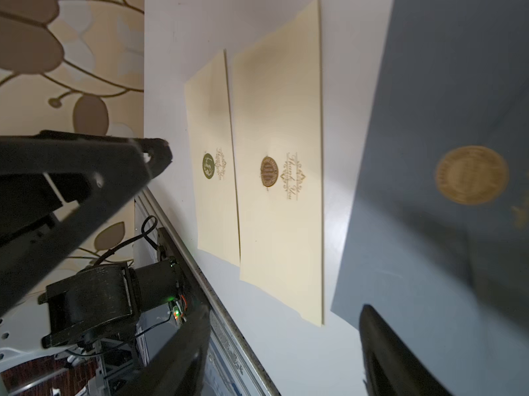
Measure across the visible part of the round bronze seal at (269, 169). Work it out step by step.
True size ~ 2.5 cm
Edge pixels: (269, 157), (269, 186)
Apparent size = 186 - 157 = 29 px
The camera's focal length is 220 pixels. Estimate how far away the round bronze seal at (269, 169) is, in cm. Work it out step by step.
Depth = focal length * true size / apparent size = 220 * 2.5 / 29 = 19.0 cm
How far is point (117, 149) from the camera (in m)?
0.086
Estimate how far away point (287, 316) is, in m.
0.205
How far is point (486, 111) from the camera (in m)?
0.097
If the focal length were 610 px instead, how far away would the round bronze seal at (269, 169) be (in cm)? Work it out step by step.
Depth = focal length * true size / apparent size = 610 * 2.5 / 29 = 52.6 cm
